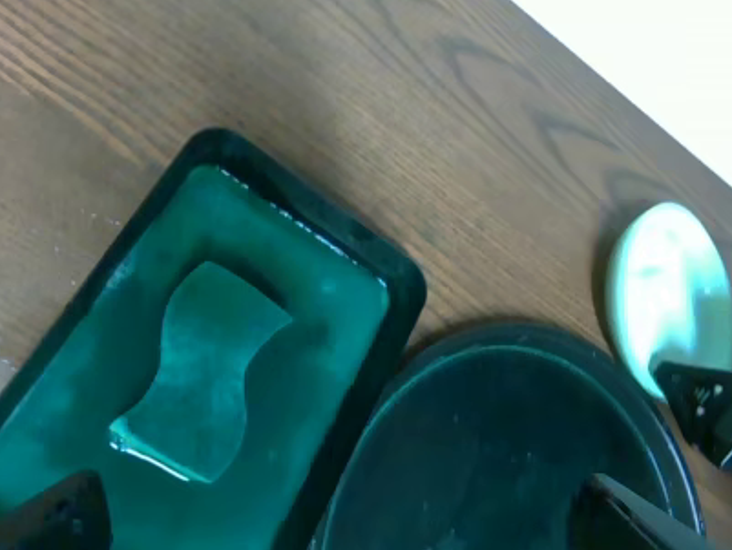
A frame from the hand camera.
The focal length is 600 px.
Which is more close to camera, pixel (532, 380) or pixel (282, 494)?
pixel (282, 494)

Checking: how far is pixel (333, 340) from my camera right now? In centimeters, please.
41.4 cm

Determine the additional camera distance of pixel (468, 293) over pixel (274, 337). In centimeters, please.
8.2 cm

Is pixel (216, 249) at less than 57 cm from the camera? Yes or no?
yes

